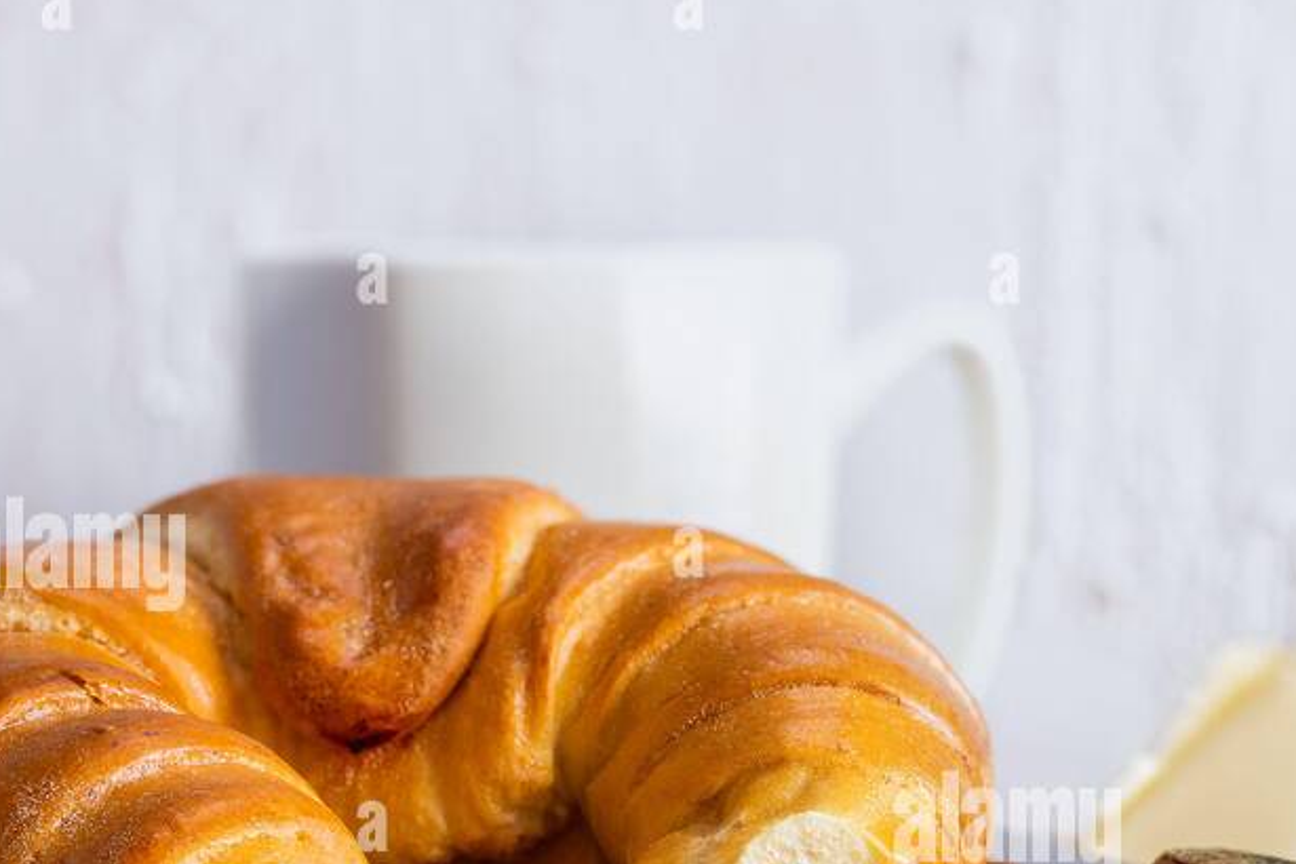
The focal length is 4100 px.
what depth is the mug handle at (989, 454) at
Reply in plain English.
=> The mug handle at (989, 454) is at a depth of 65.0 cm.
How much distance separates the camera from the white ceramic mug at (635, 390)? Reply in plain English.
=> From the lens, the white ceramic mug at (635, 390) is about 58.9 cm away.
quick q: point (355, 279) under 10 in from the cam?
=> no
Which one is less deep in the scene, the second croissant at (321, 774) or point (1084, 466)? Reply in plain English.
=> Comparing the second croissant at (321, 774) with point (1084, 466), the nearer to the camera is the second croissant at (321, 774).
